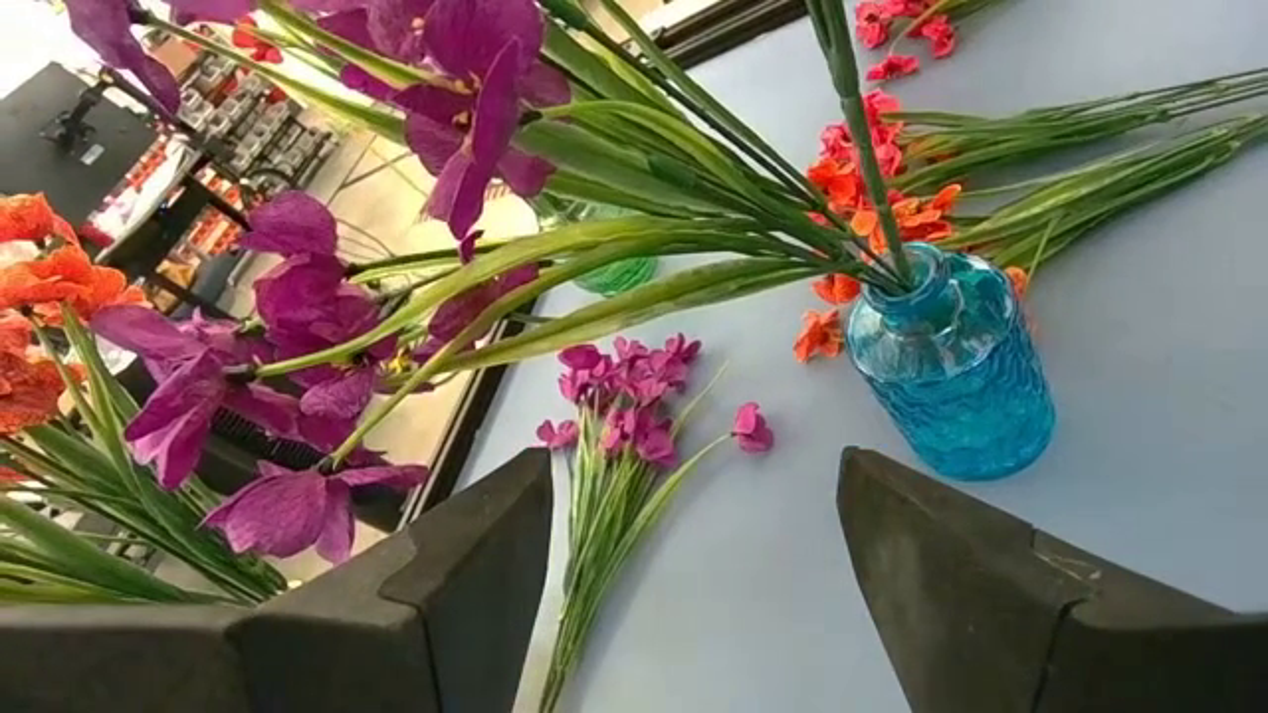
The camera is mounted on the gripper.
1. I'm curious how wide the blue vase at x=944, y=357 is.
Looks like 5.8 centimetres.
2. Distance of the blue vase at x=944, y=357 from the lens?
Approximately 22.7 centimetres.
